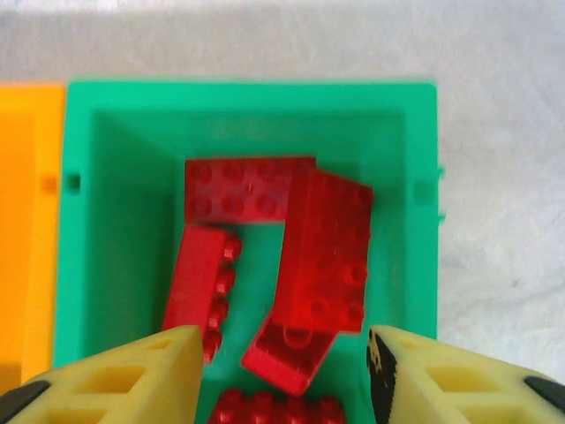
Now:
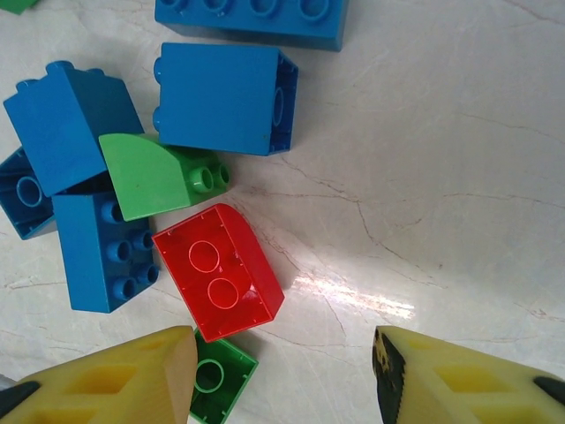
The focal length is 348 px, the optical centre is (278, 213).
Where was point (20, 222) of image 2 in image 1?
out of view
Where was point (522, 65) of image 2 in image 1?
out of view
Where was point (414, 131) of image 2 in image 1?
out of view
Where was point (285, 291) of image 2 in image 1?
out of view
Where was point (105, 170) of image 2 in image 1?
out of view
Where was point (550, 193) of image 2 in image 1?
out of view
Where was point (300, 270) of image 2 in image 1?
out of view
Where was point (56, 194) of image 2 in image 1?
out of view
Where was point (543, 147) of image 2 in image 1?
out of view
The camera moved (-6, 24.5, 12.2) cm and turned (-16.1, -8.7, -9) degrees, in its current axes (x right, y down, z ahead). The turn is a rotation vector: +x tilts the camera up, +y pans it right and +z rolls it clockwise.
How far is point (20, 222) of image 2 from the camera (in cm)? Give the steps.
Same point in image 1: out of view, so can't triangulate
Estimated depth ≈ 15.1 cm
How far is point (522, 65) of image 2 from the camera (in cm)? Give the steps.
Same point in image 1: out of view, so can't triangulate
Estimated depth ≈ 11.2 cm
